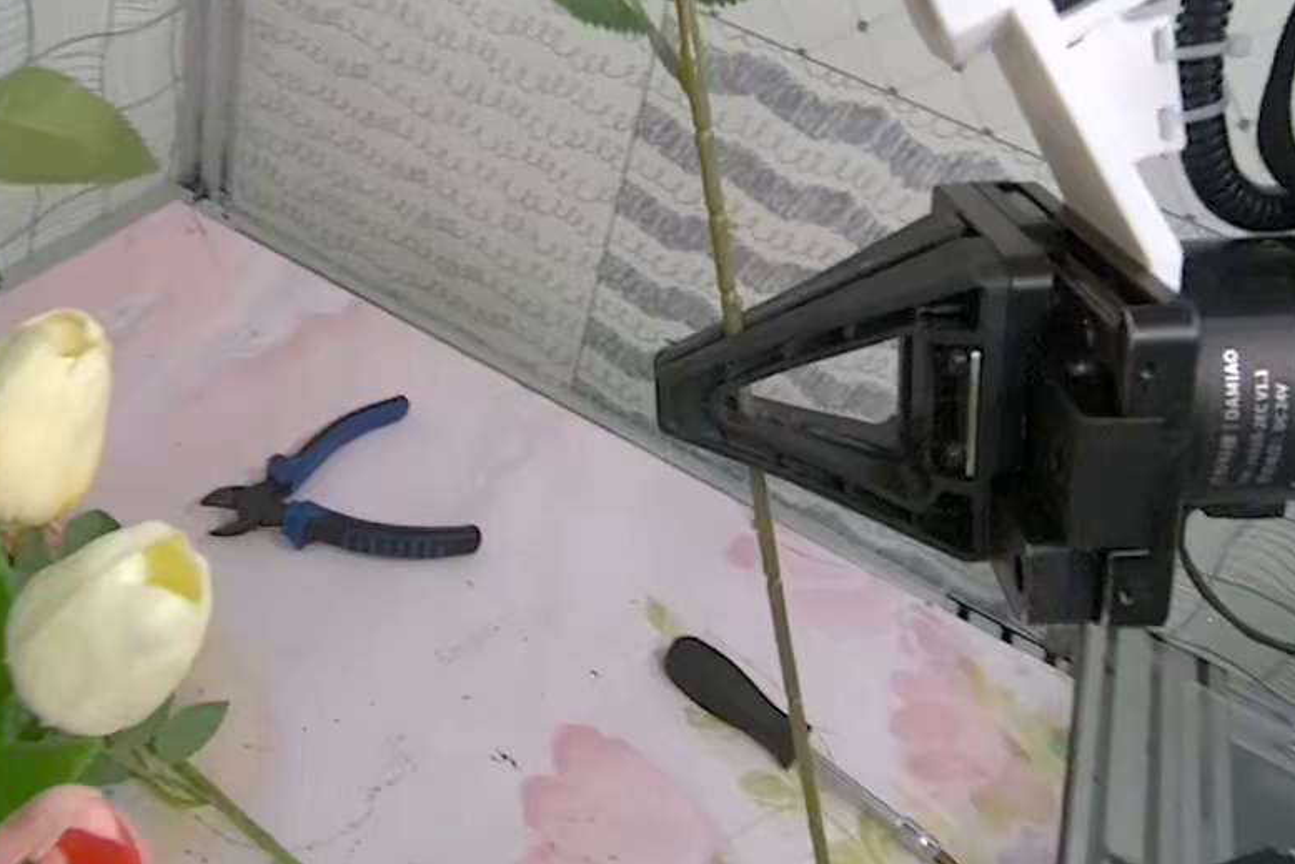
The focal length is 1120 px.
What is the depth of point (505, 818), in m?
0.534
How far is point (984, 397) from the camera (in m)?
0.235
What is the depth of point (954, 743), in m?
0.635
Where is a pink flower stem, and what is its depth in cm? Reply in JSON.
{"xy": [187, 779], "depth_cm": 49.4}
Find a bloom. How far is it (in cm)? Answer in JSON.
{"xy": [109, 620], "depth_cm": 22.2}
